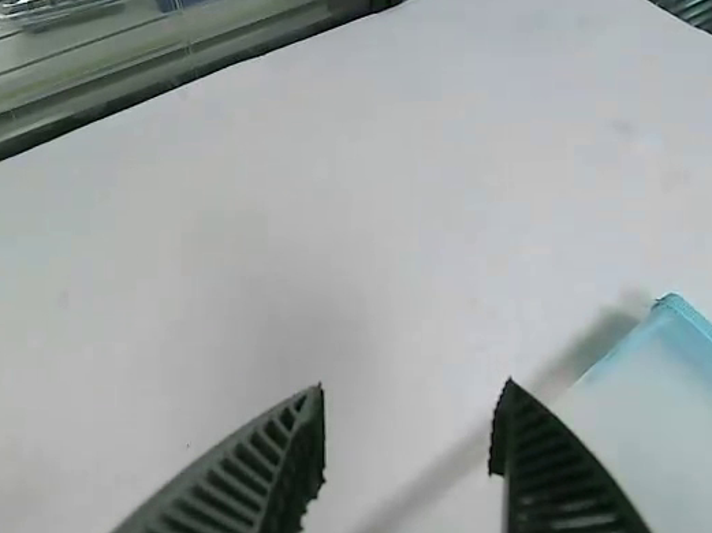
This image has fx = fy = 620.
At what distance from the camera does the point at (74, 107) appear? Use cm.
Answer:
Around 48.7 centimeters
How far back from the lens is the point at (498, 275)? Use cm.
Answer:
Around 37.0 centimeters
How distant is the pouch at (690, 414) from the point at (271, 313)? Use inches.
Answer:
Around 9.0 inches
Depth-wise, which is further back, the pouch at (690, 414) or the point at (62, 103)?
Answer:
The point at (62, 103)
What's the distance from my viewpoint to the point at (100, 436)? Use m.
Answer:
Around 0.314 meters
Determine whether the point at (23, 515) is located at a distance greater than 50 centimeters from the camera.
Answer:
No
